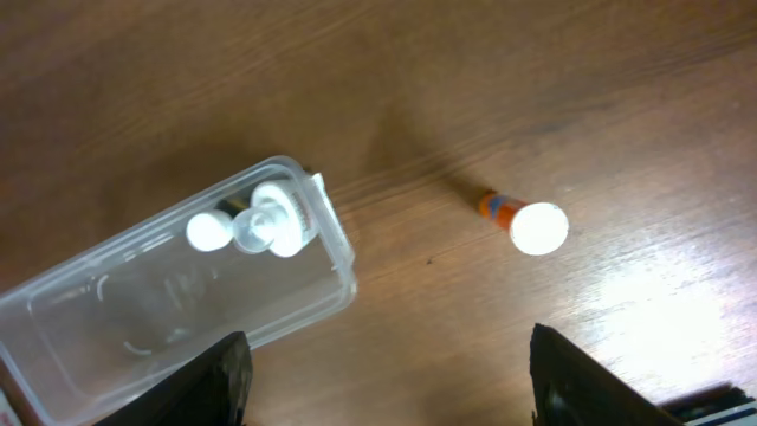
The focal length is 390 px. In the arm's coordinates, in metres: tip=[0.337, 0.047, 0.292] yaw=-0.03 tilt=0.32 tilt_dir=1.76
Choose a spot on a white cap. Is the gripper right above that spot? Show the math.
White cap: at (539, 225)
Spot straight below the gripper: (398, 213)
Offset right in the picture ≈ 0.095 m
Offset up in the picture ≈ 0.009 m, ignoring height (the point only appears below the landing spot because of the viewpoint)
Picture right, in the arm's axes = (cos(yaw), sin(yaw)) = (cos(-0.03), sin(-0.03)) = (1.000, -0.030)
Picture up, in the arm's axes = (-sin(yaw), cos(yaw)) = (0.030, 1.000)
Move = offset right × picture right + offset up × picture up = 0.095 × (1.000, -0.030) + 0.009 × (0.030, 1.000) = (0.095, 0.006) m
Target = tip + move = (0.337, 0.047) + (0.095, 0.006) = (0.432, 0.053) m
Length of the move = √(0.095² + 0.006²) = 0.095 m
Lined up (within 0.02 m)? 0.095 ≥ 0.02, so no
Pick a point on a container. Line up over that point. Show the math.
Container: at (130, 308)
Spot straight below the gripper: (398, 213)
Offset right in the picture ≈ -0.304 m
Offset up in the picture ≈ -0.113 m
Picture right, in the arm's axes = (cos(yaw), sin(yaw)) = (cos(-0.03), sin(-0.03)) = (1.000, -0.030)
Picture up, in the arm's axes = (-sin(yaw), cos(yaw)) = (0.030, 1.000)
Move = offset right × picture right + offset up × picture up = -0.304 × (1.000, -0.030) + (-0.113) × (0.030, 1.000) = (-0.307, -0.104) m
Target = tip + move = (0.337, 0.047) + (-0.307, -0.104) = (0.030, -0.057) m
Length of the move = √((-0.307)² + (-0.104)²) = 0.324 m
Lined up already (within 0.02 m)? 0.324 ≥ 0.02, so no
